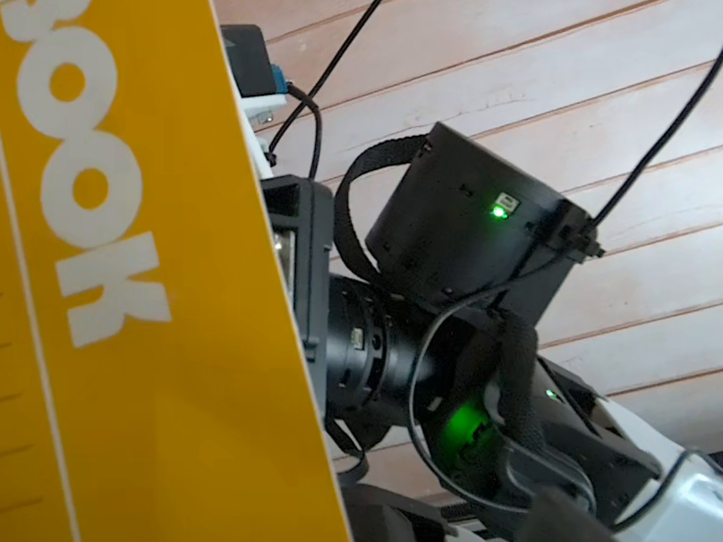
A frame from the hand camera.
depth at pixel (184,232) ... 88 millimetres.
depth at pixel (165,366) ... 88 millimetres.
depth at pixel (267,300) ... 89 millimetres.
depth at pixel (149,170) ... 88 millimetres.
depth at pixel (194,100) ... 89 millimetres.
